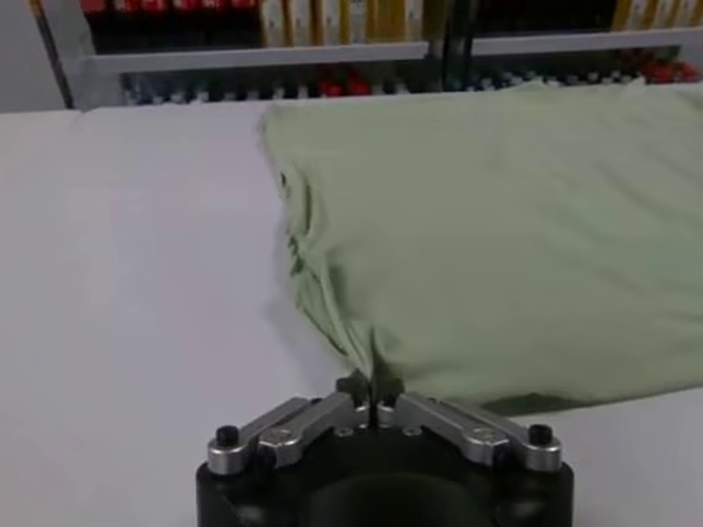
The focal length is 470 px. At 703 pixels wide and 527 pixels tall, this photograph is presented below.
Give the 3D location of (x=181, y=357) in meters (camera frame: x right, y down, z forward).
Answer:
(-0.094, 0.052, 0.257)

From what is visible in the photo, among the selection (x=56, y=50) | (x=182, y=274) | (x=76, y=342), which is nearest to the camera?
(x=76, y=342)

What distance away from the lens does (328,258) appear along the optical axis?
12.71 inches

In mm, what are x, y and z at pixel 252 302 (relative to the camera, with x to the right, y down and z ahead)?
(-62, 25, 295)

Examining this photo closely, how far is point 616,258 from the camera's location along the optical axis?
1.080ft

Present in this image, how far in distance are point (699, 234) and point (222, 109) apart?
1.663 feet

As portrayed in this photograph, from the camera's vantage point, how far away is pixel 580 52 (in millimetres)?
1558

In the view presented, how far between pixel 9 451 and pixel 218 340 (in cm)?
10.9

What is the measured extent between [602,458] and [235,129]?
1.523ft

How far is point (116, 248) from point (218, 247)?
0.075m

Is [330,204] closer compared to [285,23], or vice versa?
[330,204]

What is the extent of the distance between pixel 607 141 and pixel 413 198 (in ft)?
0.822

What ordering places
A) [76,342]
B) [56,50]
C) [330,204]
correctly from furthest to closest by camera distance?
[56,50] → [330,204] → [76,342]

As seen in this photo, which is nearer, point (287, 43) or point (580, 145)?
point (580, 145)

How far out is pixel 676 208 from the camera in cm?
38.8

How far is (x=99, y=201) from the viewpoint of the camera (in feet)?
1.305

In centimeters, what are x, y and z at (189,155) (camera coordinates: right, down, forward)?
(-16.4, -10.9, 47.5)

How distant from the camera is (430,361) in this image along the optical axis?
251 mm

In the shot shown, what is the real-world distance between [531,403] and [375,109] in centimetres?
42.4

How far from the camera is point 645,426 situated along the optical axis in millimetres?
227

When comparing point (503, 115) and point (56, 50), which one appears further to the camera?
point (56, 50)

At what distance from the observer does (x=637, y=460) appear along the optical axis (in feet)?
0.698

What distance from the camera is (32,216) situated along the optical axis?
1.236ft
